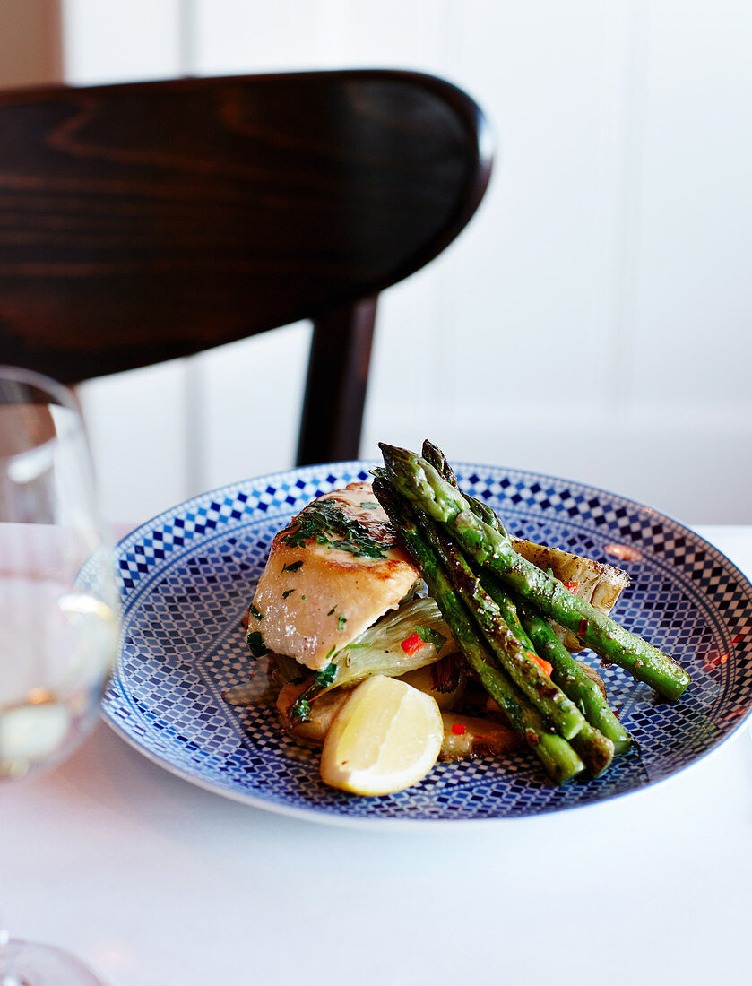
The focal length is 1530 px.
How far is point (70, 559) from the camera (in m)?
0.46
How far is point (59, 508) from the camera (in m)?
0.46
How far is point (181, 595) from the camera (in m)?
0.68
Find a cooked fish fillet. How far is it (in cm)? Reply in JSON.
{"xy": [329, 575], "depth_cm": 60.8}
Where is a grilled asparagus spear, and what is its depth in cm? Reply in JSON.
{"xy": [474, 646], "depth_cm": 60.3}
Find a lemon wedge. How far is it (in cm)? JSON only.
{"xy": [382, 739], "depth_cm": 55.6}
